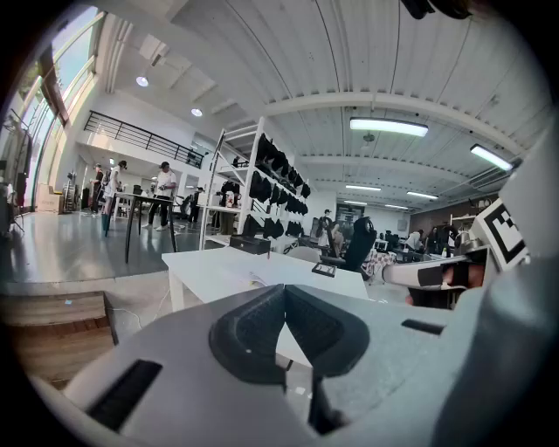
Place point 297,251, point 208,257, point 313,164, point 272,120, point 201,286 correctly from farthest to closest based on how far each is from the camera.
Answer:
1. point 313,164
2. point 272,120
3. point 297,251
4. point 208,257
5. point 201,286

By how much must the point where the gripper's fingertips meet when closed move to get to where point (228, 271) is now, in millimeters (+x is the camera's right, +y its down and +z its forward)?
(-219, 151, 364)

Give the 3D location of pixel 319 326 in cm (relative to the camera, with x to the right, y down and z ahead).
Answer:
(2.1, 6.1, 6.2)

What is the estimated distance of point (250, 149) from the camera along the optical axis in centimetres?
158.4

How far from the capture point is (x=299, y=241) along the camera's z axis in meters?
2.532

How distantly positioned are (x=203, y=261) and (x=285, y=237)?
1663mm

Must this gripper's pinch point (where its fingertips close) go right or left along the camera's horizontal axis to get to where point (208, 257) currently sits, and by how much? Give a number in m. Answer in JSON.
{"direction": "left", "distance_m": 0.369}

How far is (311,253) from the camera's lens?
1.034 m

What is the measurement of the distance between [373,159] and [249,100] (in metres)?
3.012

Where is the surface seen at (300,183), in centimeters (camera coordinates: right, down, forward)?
(30.2, -62.1, 221.2)

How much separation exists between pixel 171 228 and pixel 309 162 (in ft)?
11.382

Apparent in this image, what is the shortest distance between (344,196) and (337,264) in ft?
12.961

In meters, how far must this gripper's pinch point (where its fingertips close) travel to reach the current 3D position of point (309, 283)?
0.431

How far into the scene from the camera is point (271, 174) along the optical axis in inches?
67.33

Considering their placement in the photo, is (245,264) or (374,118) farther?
(374,118)

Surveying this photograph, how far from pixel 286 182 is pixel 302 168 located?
2.018 meters

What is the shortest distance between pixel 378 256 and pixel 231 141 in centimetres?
300.4

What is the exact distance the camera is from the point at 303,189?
8.336 ft

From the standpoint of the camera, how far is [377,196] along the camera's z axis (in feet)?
13.249

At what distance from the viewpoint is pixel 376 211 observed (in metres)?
4.132

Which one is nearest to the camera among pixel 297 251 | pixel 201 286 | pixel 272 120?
pixel 201 286

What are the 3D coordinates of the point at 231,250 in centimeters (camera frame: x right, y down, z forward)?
(-31.2, 18.5, 76.0)

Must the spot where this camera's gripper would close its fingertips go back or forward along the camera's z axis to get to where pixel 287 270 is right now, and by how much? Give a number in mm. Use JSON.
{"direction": "forward", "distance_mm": 484}

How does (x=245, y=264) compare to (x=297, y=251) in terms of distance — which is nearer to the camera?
(x=245, y=264)

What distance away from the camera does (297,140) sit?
9.077ft

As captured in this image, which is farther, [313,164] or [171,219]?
[313,164]

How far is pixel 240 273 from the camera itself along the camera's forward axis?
479mm
